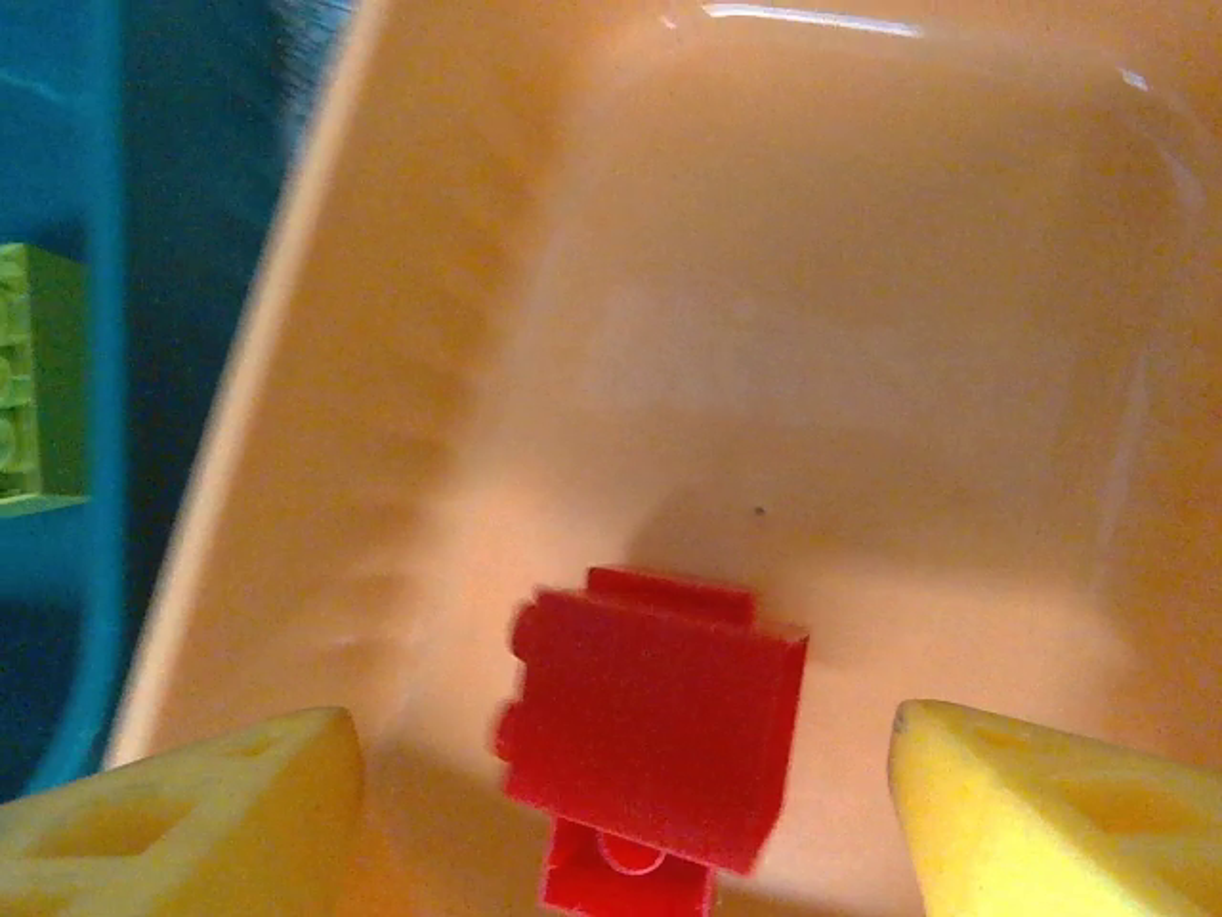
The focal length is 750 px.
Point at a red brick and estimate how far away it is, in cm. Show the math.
Pixel: (652, 738)
Opposite edges: (496, 725), (787, 772)
Apparent span = √((787 − 496)² + (772 − 725)²) = 295 px
Real span ≈ 4.4 cm
Depth = focal length × real span / apparent span = 750 × 4.4 / 295 = 11.2 cm
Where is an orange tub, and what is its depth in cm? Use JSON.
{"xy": [571, 289], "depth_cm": 17.1}
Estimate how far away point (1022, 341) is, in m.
0.149
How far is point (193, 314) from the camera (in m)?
0.144
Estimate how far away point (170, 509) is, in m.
0.131
